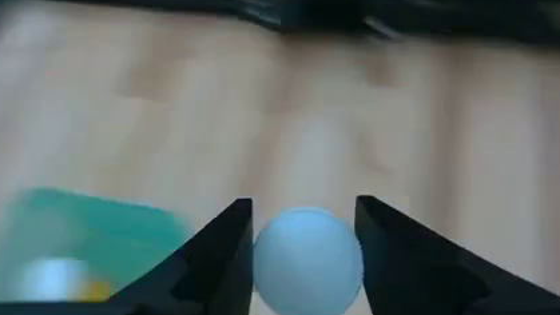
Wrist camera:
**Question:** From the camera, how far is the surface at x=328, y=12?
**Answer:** 38.0 cm.

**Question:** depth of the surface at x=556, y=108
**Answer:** 32.7 cm.

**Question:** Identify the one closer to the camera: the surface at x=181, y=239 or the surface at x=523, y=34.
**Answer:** The surface at x=181, y=239.

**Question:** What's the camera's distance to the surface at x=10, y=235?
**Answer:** 32.1 cm.

